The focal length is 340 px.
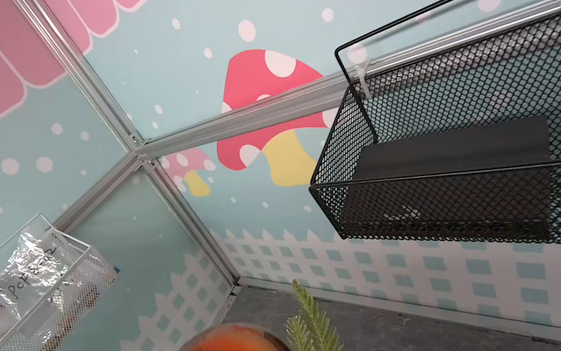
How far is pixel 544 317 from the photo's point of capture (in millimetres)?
543

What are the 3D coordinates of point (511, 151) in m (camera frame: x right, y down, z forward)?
(0.188, -0.017, 0.308)

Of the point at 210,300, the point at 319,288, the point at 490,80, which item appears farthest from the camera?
the point at 210,300

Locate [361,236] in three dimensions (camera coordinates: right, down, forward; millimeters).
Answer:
(80, 59, 353)

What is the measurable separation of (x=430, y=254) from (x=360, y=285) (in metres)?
0.178

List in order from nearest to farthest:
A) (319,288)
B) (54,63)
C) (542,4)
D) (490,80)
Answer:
1. (542,4)
2. (490,80)
3. (54,63)
4. (319,288)

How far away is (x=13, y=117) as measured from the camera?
57.5cm

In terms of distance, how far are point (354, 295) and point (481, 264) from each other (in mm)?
257

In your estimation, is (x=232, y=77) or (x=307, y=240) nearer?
(x=232, y=77)

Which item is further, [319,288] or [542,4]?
[319,288]

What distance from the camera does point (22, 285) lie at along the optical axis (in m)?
0.494

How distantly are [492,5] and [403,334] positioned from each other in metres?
0.476

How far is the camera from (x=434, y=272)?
0.593 meters

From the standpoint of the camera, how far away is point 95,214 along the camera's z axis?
26.43 inches

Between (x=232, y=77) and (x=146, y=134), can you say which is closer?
(x=232, y=77)

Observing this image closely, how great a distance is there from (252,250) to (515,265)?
1.701 ft

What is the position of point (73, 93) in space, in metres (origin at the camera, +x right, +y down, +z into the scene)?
(-0.429, -0.157, 0.666)

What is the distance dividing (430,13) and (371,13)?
5.9cm

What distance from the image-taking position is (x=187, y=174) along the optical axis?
30.14 inches

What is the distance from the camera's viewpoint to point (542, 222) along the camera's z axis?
0.264 meters

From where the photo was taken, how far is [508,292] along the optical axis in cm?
54.8

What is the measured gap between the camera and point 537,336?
1.748ft

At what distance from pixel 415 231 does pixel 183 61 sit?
0.441m
